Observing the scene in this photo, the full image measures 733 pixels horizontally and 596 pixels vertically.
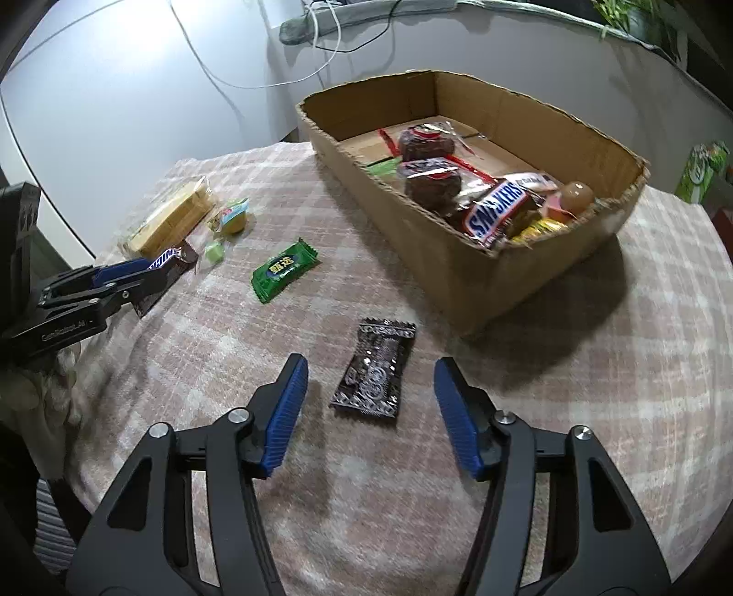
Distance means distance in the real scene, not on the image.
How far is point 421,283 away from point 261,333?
0.303 feet

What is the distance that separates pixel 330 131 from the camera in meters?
0.259

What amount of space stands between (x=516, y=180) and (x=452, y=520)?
0.683 feet

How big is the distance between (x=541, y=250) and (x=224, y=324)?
16.9cm

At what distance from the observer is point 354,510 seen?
0.088 m

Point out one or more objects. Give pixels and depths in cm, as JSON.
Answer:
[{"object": "chocolate bar", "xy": [497, 208], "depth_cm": 13.9}, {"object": "dark packet", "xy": [376, 367], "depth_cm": 11.9}]

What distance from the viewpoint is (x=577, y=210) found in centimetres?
14.6

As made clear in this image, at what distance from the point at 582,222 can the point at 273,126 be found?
0.731 meters

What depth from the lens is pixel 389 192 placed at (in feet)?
0.329

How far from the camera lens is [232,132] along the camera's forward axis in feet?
1.621

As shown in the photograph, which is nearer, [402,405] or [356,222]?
[402,405]

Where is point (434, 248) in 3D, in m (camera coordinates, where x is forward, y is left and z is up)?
(0.098, -0.023, 0.015)

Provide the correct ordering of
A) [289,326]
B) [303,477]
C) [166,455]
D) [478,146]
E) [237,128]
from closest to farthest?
[166,455] → [303,477] → [289,326] → [478,146] → [237,128]

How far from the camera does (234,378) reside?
13.3 cm

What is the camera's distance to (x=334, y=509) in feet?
0.294

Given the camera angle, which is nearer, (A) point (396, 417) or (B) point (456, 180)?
(A) point (396, 417)

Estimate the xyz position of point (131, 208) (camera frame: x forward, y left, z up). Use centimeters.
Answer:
(32.0, 38.1, 13.0)

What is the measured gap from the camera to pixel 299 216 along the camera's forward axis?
0.678 ft
